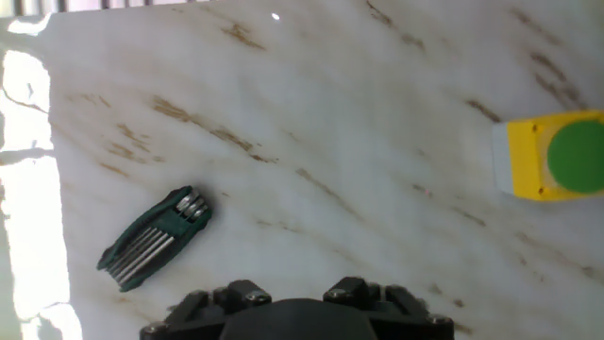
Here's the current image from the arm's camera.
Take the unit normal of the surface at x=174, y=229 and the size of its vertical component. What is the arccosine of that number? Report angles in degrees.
10

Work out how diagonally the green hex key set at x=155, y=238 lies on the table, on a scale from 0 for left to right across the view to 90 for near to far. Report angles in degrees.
44

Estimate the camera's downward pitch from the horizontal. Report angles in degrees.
86

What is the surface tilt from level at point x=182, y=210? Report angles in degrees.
12

